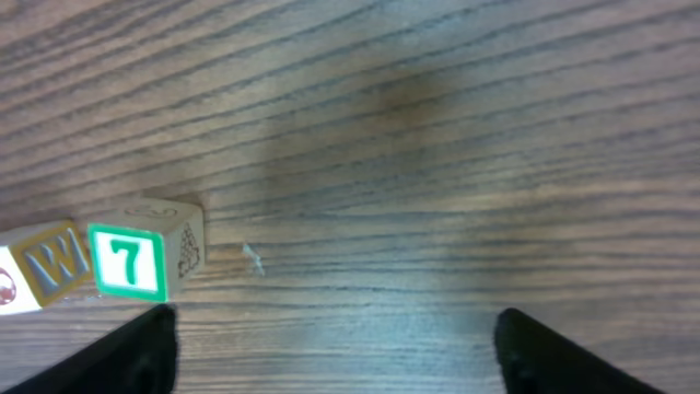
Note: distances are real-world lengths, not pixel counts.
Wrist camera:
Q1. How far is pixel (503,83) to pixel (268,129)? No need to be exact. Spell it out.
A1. nine centimetres

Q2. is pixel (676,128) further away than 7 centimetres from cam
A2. yes

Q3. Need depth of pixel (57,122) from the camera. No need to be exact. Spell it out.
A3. fifteen centimetres

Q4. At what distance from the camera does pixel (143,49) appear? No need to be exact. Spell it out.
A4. fourteen centimetres

